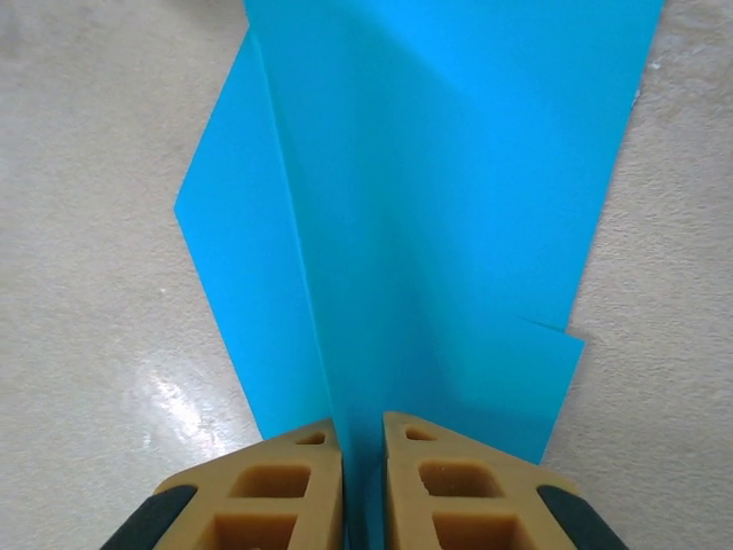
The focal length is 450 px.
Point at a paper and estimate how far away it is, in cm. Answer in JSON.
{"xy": [458, 206], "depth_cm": 9.9}
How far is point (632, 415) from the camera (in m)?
0.088
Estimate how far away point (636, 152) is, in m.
0.095
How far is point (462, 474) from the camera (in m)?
0.072
